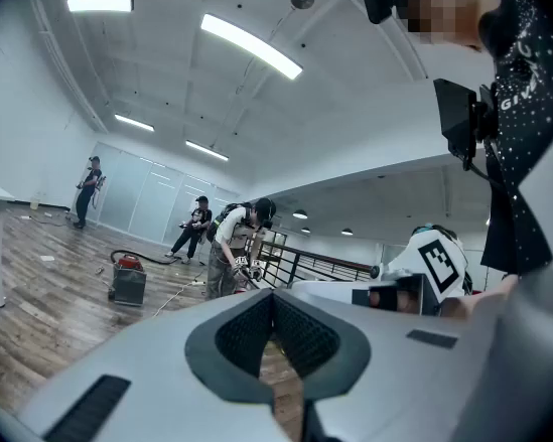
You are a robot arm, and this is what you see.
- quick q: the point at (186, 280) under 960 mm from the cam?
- no
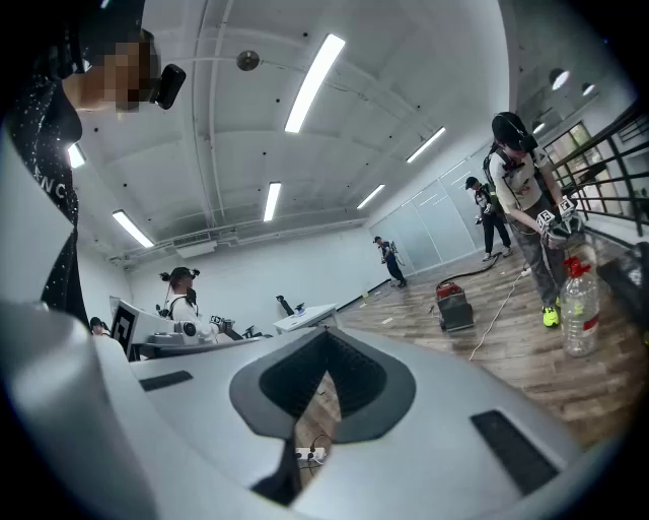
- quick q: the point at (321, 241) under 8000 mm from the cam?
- yes
